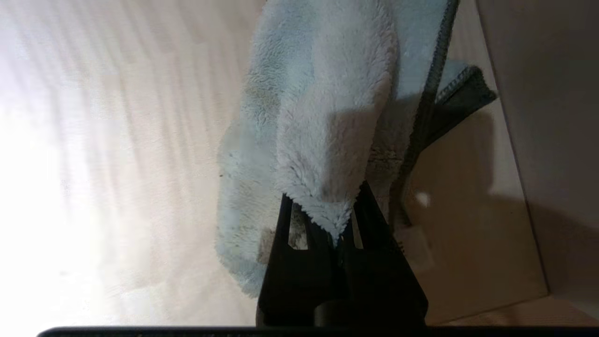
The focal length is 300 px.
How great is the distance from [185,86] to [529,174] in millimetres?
209

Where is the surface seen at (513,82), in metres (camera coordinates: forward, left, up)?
(0.159, -0.114, 0.047)

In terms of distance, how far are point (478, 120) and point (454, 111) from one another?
1.7cm

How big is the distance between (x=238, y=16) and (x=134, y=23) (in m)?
0.064

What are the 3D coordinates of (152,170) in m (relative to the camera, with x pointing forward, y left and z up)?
(0.186, 0.092, 0.000)

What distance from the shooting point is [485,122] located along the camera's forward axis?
0.179m

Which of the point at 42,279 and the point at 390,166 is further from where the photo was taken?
the point at 42,279

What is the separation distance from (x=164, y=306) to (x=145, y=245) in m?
0.040

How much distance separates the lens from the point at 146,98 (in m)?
0.184

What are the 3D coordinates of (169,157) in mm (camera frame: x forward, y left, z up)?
(186, 81, 7)

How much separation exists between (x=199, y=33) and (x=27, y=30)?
0.106 meters

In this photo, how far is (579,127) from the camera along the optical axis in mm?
130

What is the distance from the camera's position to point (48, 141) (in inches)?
7.34

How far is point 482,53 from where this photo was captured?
174 mm

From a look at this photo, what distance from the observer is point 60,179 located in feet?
0.614

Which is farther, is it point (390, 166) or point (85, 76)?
point (85, 76)

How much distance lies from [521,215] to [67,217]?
28.3 centimetres

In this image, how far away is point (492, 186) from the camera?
182 millimetres

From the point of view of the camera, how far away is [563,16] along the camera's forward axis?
0.395 feet

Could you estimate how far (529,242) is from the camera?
0.603 ft

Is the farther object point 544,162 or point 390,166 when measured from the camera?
point 544,162
